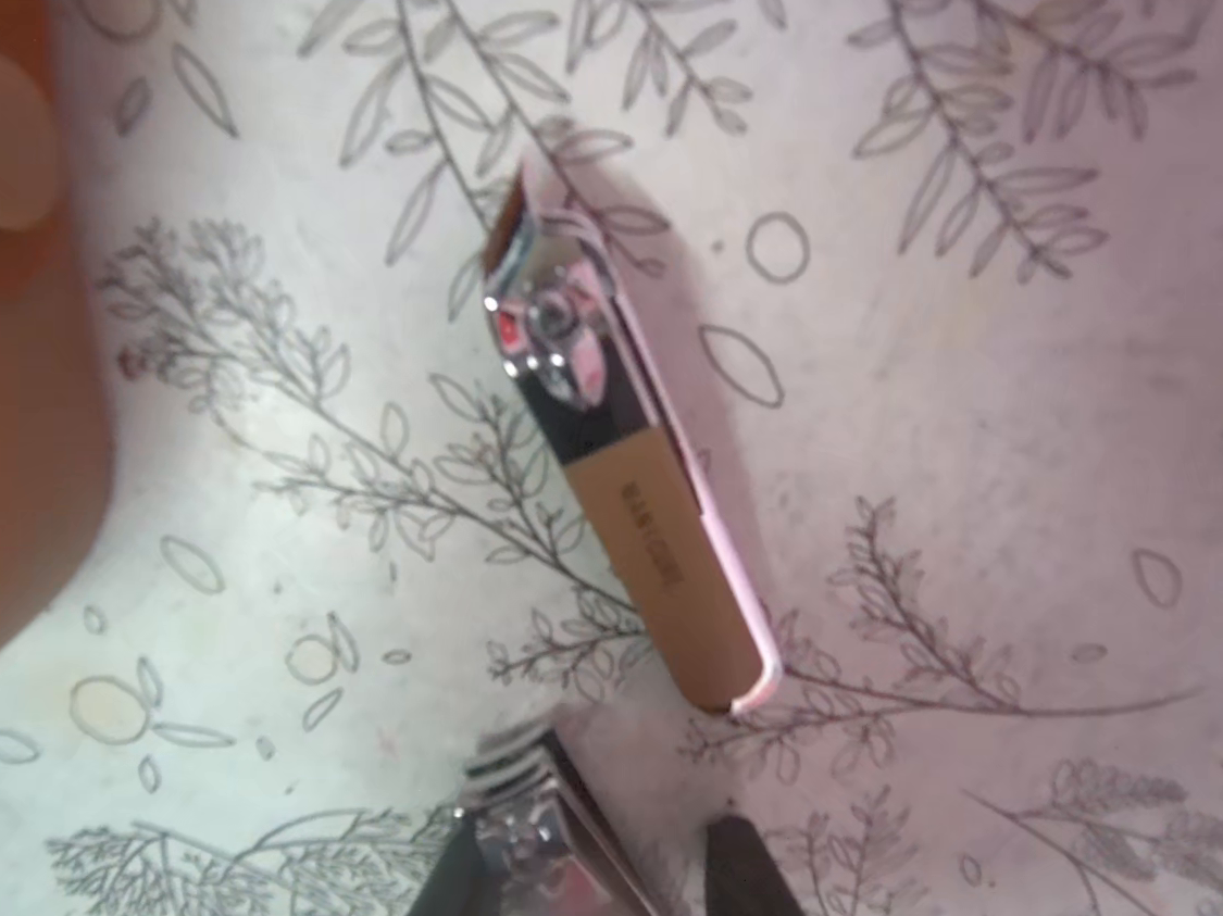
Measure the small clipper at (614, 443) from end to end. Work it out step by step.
Actual size ≈ 5.8 cm
Edges: (507, 200), (732, 711)
Apparent size = sqrt((732 - 507)^2 + (711 - 200)^2) = 558 px
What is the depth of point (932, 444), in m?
0.080
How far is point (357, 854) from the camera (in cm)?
9.7
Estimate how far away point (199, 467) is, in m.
0.078
